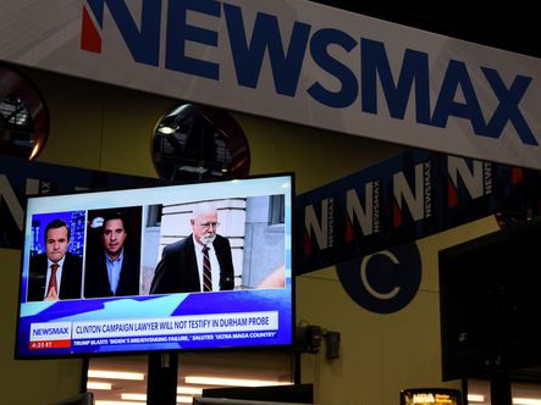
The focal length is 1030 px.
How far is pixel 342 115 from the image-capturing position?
8.80ft

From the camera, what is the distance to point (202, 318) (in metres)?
4.66

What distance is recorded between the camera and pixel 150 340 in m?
4.69

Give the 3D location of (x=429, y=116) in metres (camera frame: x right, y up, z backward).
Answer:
(0.43, 0.24, -2.80)

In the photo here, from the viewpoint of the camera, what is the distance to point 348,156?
29.9ft

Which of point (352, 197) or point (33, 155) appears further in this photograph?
point (33, 155)

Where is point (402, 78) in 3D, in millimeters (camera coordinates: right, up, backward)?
(361, 339, -2799)

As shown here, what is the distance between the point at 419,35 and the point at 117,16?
0.89m

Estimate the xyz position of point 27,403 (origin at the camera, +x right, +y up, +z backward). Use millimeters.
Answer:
(-1705, -1408, -7348)

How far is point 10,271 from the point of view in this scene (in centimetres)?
760

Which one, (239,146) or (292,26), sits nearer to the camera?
(292,26)

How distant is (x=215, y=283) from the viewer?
473 cm

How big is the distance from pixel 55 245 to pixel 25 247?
17 centimetres

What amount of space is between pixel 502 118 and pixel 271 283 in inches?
77.7

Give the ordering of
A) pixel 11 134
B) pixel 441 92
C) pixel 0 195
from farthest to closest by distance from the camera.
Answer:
pixel 11 134 > pixel 0 195 > pixel 441 92

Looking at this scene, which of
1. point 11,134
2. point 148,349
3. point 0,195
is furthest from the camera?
point 11,134

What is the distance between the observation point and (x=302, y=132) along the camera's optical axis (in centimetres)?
895

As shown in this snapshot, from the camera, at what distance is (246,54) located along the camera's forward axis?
2.59 metres

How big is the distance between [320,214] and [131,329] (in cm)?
152

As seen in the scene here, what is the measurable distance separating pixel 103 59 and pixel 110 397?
5.76 meters

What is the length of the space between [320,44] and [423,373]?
6.50 meters

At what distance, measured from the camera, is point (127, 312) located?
15.6ft

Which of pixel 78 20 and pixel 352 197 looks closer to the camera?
pixel 78 20
